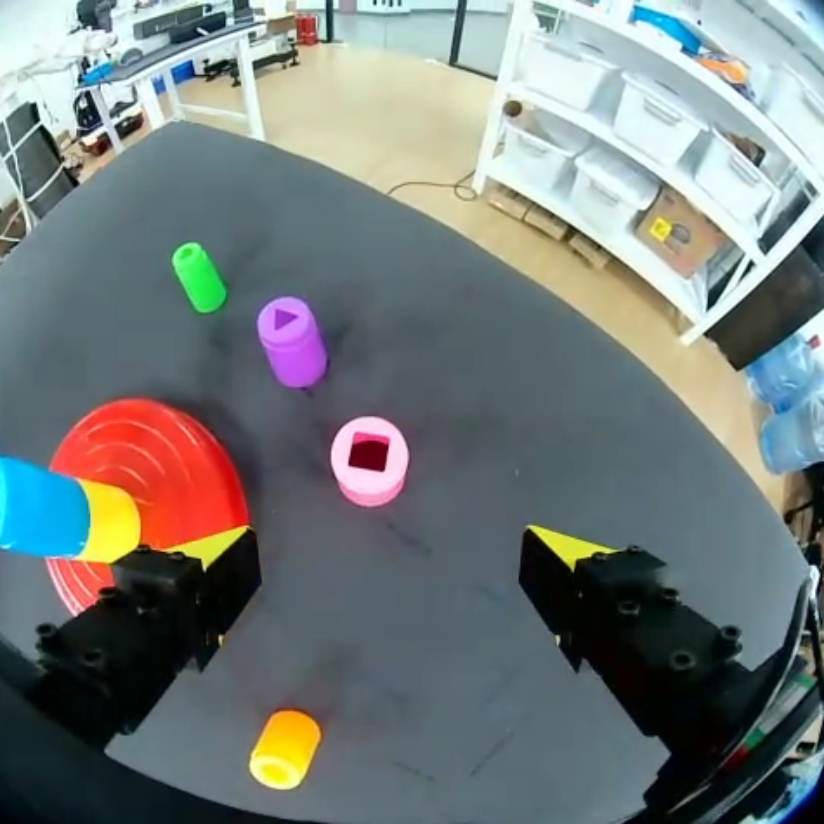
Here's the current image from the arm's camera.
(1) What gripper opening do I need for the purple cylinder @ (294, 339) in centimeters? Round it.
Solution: 3 centimetres
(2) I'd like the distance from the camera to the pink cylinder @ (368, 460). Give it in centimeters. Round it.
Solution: 17 centimetres
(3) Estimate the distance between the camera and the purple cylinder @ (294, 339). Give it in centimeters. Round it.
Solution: 18 centimetres
